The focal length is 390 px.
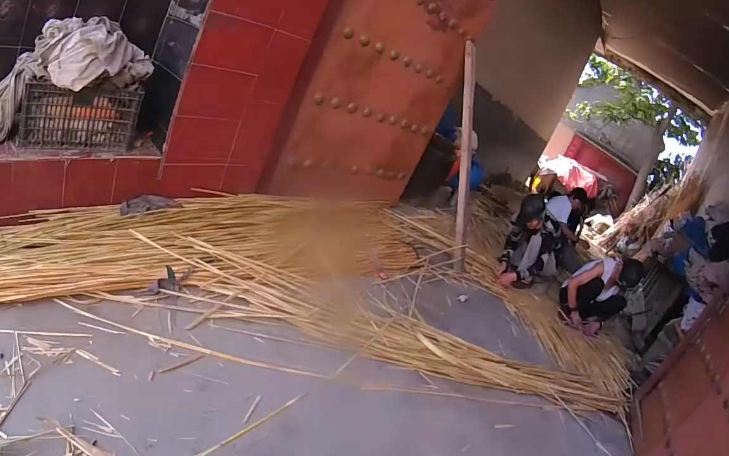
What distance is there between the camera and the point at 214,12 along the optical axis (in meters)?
1.040

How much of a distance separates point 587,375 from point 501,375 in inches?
25.06

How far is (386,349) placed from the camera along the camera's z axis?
1.273 meters

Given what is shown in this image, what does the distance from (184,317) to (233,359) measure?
0.665ft

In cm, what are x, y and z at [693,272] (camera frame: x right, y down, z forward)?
(181.2, 22.6, 154.2)

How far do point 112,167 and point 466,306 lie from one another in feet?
5.281

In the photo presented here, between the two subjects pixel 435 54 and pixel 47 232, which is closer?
pixel 47 232

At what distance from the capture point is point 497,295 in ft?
6.552

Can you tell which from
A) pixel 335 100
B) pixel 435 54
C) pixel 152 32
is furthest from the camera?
pixel 435 54

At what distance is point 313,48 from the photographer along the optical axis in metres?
1.429

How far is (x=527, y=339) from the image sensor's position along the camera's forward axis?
170.4cm

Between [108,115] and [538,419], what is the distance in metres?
1.861

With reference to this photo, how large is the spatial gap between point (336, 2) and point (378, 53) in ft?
1.160

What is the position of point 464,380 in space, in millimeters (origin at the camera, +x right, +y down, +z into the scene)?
(368, 541, 1286)

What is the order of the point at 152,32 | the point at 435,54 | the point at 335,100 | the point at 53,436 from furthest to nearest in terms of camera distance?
the point at 435,54
the point at 335,100
the point at 152,32
the point at 53,436

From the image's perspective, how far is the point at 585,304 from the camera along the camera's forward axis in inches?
76.72

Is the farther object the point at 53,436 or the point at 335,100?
the point at 335,100

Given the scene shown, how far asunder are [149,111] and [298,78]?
0.606 m

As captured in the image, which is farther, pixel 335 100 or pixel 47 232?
pixel 335 100

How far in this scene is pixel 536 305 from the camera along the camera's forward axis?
80.51 inches

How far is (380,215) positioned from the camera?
2064 mm

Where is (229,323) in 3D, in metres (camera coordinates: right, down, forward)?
(-0.405, 0.289, 1.099)

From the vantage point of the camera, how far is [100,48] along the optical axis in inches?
32.47
